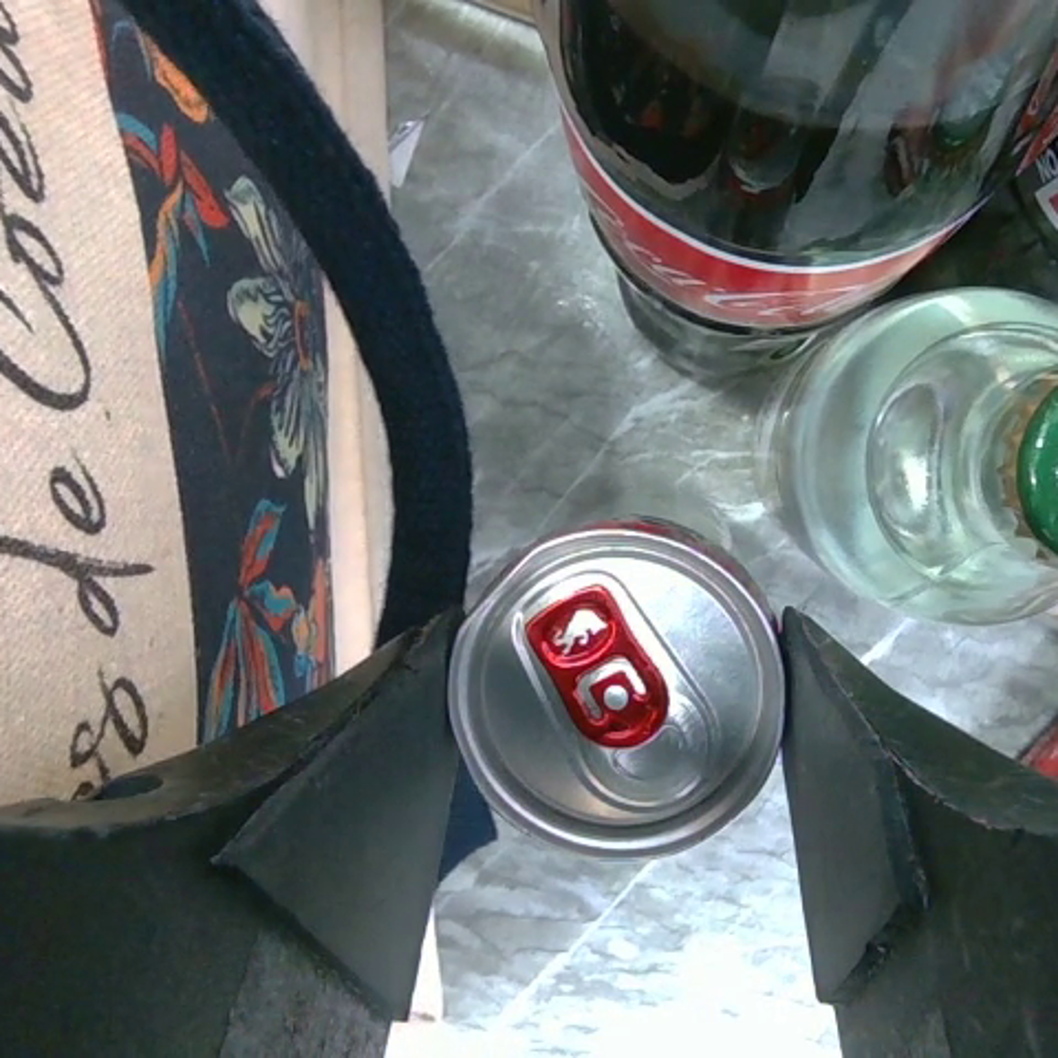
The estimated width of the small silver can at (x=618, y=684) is 5.0 cm.
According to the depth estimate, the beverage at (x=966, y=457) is 12.1 cm from the camera.
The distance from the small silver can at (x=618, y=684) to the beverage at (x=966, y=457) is 6.0 cm.
